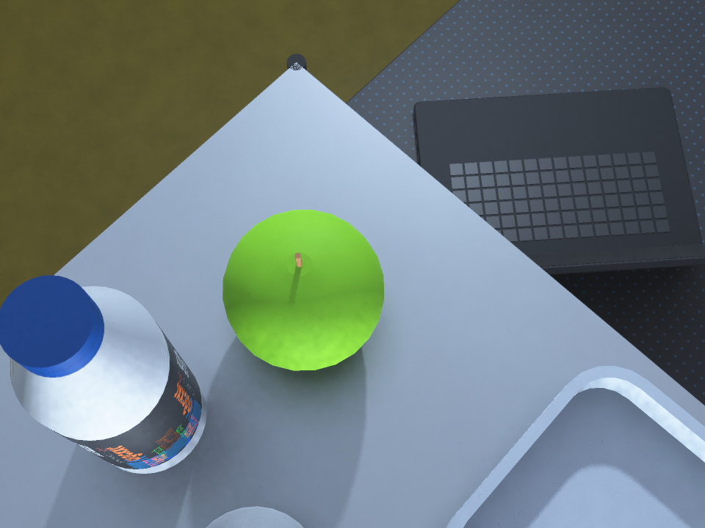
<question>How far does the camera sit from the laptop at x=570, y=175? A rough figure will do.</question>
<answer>1.17m</answer>
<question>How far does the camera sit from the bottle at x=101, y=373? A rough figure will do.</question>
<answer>0.30m</answer>
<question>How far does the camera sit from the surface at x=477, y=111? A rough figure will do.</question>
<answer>1.21m</answer>
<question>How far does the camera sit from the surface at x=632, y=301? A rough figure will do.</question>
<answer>1.13m</answer>
